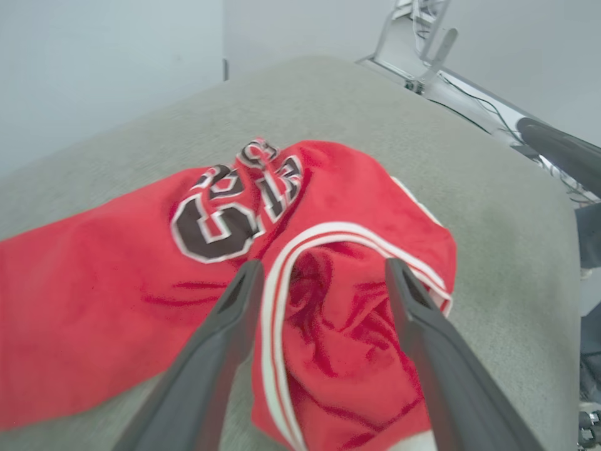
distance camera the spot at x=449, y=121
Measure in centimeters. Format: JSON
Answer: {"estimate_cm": 40.3}
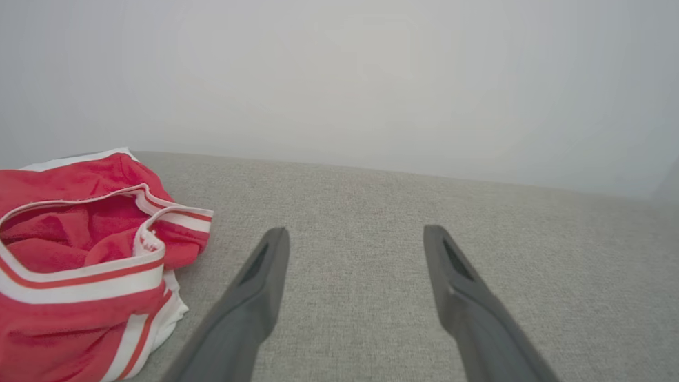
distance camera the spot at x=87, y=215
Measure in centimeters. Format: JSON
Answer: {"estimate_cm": 24.3}
